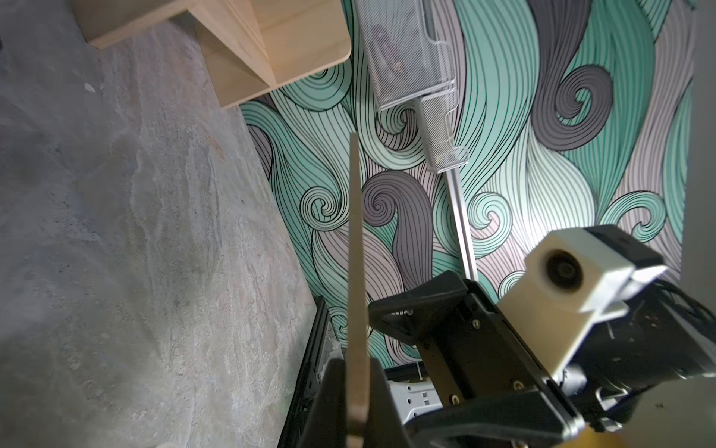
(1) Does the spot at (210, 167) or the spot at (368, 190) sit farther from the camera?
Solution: The spot at (368, 190).
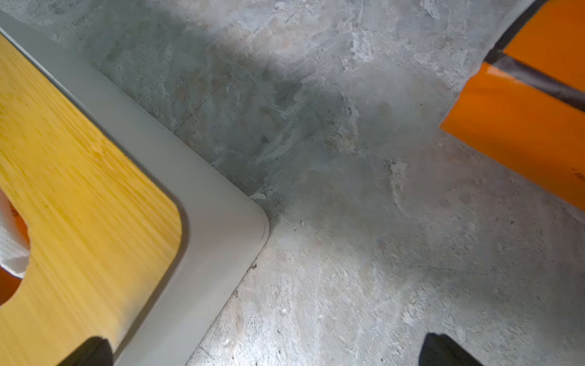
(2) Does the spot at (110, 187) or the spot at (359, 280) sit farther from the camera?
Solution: The spot at (359, 280).
